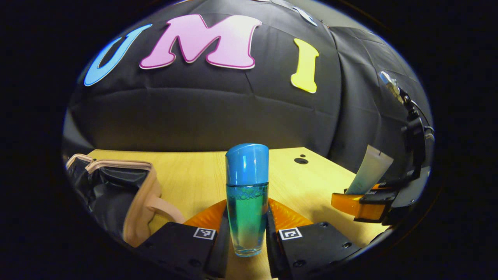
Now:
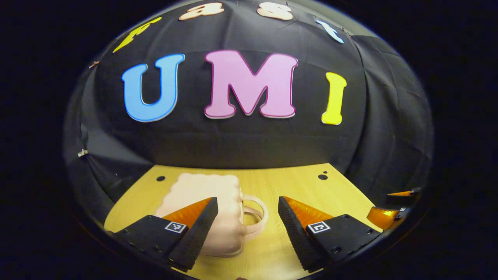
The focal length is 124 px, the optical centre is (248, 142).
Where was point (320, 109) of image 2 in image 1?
[288, 69]
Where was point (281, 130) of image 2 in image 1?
[234, 87]
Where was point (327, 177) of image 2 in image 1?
[306, 161]
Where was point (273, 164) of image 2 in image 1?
[225, 144]
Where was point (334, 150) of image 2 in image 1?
[309, 130]
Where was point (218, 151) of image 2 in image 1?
[148, 120]
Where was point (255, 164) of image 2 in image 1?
[198, 143]
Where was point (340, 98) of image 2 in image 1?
[312, 65]
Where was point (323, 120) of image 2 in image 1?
[292, 82]
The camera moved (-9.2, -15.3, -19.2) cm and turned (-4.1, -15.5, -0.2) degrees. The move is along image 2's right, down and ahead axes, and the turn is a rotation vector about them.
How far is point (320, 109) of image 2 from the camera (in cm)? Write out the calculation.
Match in image 1: (288, 69)
Lens distortion: too large to triangulate
Depth by eye ≈ 48.2 cm
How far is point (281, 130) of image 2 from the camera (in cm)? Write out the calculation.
Match in image 1: (234, 87)
Lens distortion: too large to triangulate
Depth by eye ≈ 51.5 cm
